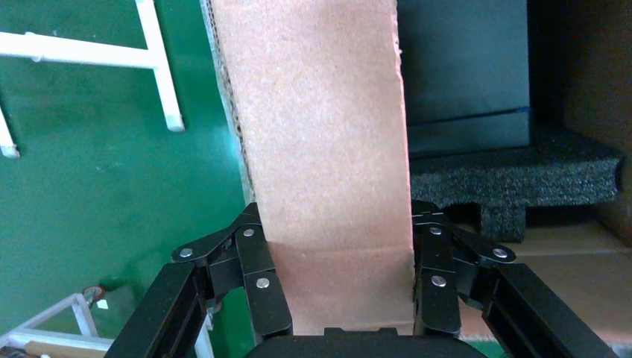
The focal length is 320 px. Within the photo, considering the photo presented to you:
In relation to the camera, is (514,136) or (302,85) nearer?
(302,85)

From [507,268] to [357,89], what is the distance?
0.075m

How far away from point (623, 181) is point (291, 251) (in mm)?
356

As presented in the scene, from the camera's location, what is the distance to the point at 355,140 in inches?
4.08

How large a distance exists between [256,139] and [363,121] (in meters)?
0.035

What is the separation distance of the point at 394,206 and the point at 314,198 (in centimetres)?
2.8

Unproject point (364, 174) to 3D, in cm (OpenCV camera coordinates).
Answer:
(1.8, -0.2, 10.7)

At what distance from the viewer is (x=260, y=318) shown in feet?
0.273

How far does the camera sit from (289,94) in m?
0.100

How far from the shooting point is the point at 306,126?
0.103 metres

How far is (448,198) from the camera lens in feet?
1.134

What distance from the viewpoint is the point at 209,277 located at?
0.114 meters

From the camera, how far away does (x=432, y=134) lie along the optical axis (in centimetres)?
38.8

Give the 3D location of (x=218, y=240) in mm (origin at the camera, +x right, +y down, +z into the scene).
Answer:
(-35, 23, 121)

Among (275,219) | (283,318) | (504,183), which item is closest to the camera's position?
(283,318)

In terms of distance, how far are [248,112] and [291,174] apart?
0.081 feet

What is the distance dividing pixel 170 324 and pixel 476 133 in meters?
0.383

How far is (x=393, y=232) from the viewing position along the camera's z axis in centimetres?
11.3

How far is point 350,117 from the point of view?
0.333 feet

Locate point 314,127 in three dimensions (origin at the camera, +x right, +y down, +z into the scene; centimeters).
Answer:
(0.1, -1.7, 10.3)

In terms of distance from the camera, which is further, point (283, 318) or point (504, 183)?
point (504, 183)

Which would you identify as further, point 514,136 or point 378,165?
point 514,136

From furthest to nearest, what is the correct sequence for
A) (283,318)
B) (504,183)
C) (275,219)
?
1. (504,183)
2. (275,219)
3. (283,318)
